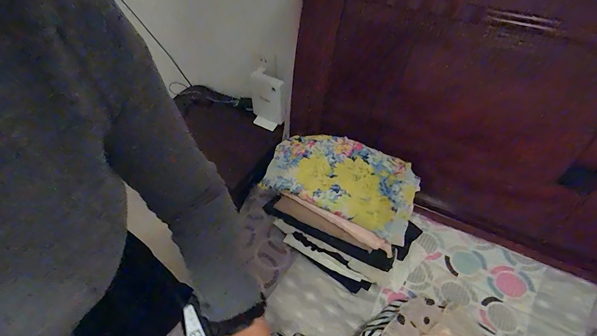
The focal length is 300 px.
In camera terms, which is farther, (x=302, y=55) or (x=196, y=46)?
(x=196, y=46)

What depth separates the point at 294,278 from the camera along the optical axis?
0.768 metres

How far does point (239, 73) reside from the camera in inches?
41.15

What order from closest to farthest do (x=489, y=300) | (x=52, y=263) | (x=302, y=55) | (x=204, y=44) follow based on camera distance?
1. (x=52, y=263)
2. (x=489, y=300)
3. (x=302, y=55)
4. (x=204, y=44)

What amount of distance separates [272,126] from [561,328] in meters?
0.937

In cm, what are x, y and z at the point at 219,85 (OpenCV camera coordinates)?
(-28.9, -30.3, 109.6)

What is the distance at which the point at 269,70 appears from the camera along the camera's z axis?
97.7 cm

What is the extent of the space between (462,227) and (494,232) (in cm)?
7.6

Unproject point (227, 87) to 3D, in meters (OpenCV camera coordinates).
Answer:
(-0.260, -0.294, 1.086)

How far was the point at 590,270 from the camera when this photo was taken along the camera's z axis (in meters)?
0.728

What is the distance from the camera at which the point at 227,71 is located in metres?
1.065

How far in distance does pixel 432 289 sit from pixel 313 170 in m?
0.431

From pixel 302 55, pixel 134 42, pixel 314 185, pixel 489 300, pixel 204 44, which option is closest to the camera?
pixel 134 42

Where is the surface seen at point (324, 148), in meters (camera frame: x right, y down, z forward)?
(0.064, -0.048, 0.727)

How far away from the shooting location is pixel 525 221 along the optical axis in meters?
0.751

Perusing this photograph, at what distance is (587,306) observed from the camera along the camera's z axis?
0.706 meters

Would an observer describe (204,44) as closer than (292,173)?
No

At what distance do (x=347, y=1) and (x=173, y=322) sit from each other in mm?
833

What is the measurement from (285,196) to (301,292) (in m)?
0.252

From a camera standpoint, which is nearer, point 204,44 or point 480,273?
point 480,273

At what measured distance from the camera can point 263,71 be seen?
992 mm

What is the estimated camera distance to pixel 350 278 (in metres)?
0.758
